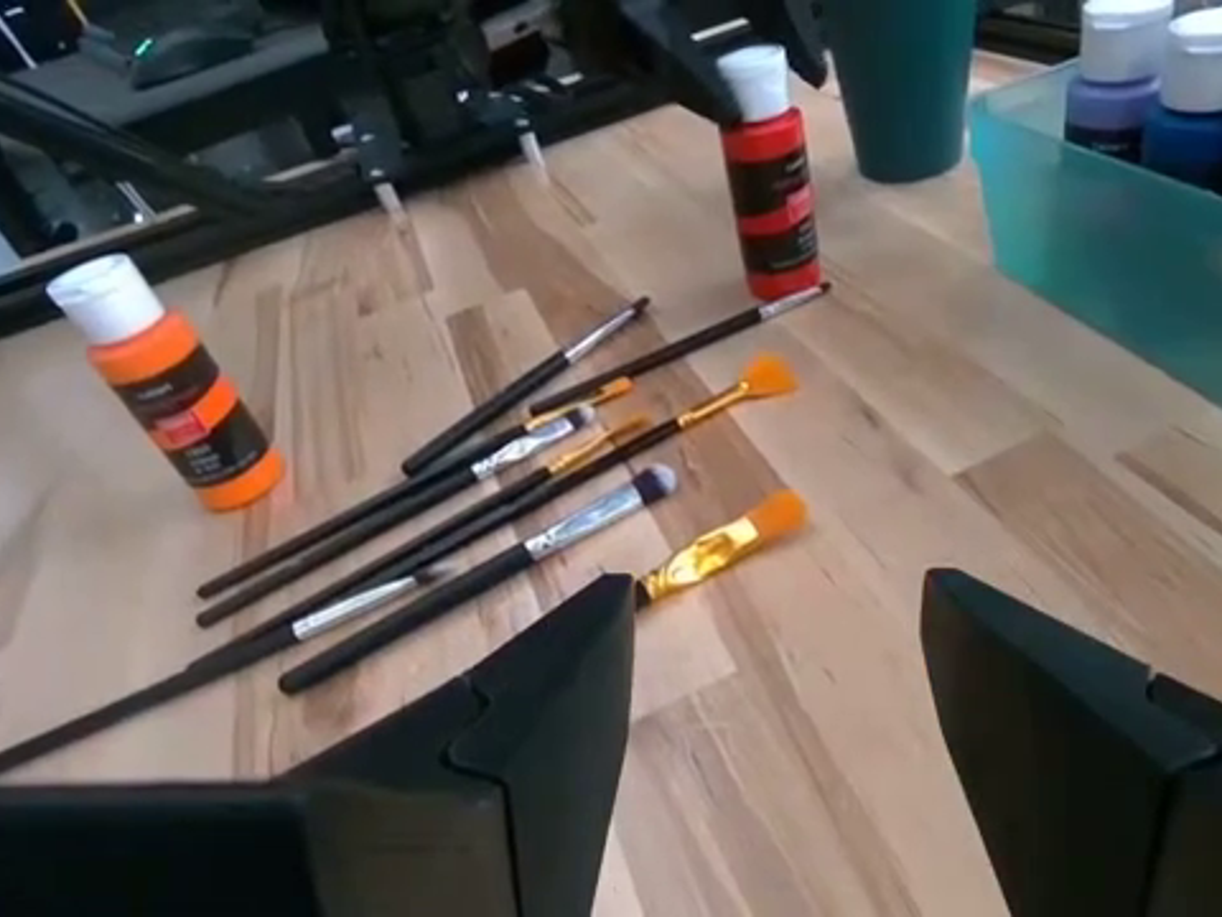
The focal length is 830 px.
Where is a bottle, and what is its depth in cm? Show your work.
Location: (156, 368)
Edges: (80, 266), (258, 495)
Span in pixels = sqrt((258 - 80)^2 + (495 - 266)^2) = 290 px
Actual span ≈ 10.0 cm
Depth = focal length * actual span / span in pixels = 830 * 10.0 / 290 = 28.6 cm
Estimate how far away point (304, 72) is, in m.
0.84
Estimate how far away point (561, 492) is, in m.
0.29
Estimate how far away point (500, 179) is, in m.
0.58
